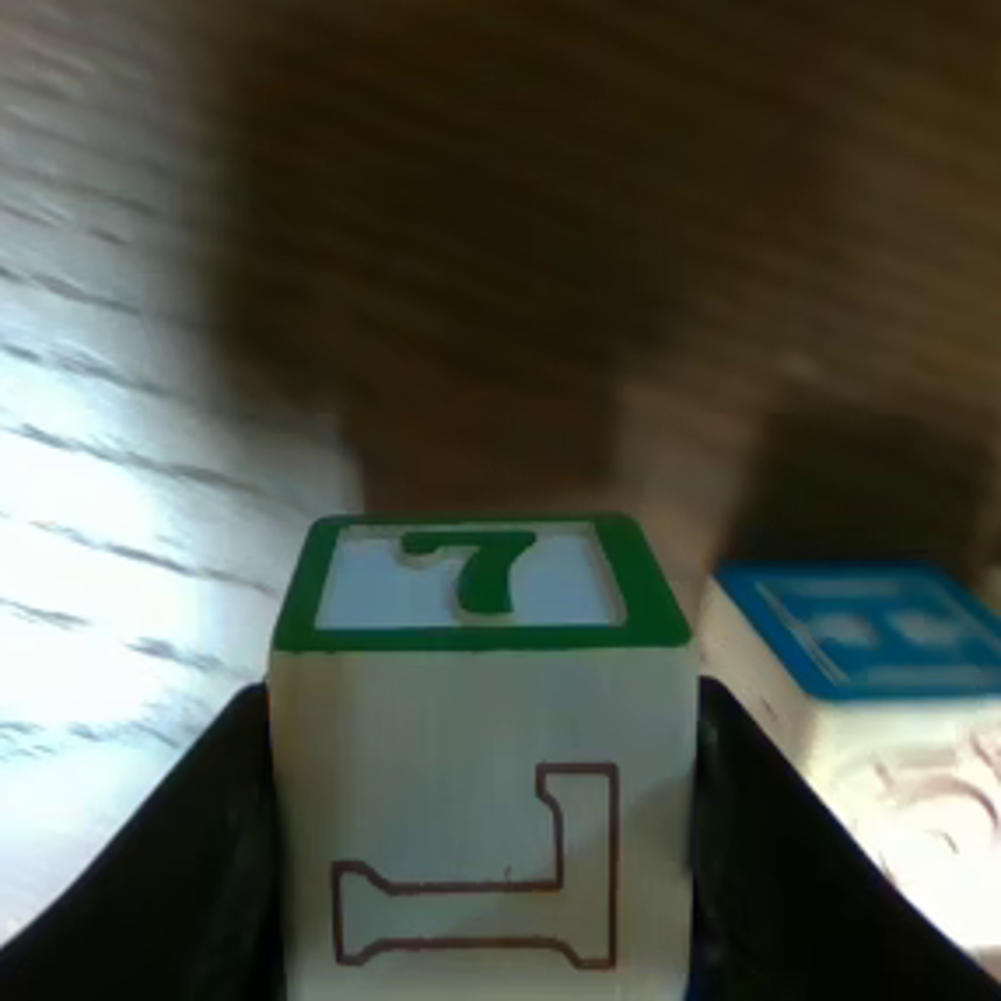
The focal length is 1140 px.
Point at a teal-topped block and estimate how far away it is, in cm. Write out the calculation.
Position in the image: (540, 582)
Edge pixels: (291, 585), (662, 580)
Size in the image = √((662 - 291)² + (585 - 580)²) = 371 px
True size ≈ 3.0 cm
Distance = focal length × true size / size in the image = 1140 × 3.0 / 371 = 9.2 cm
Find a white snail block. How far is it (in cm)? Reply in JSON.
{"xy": [901, 691], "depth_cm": 11.1}
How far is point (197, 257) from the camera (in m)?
0.118
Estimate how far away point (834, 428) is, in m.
0.133
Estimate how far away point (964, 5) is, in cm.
12.1
